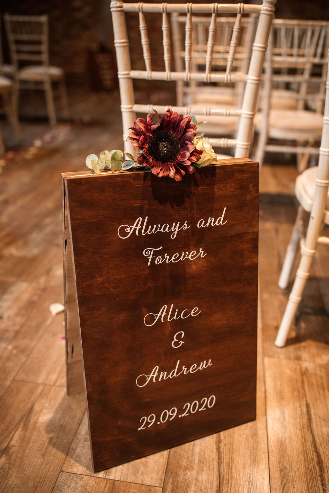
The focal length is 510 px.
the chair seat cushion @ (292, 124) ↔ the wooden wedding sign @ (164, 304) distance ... 1.40 meters
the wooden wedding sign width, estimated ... 0.39 meters
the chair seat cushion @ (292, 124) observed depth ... 2.17 meters
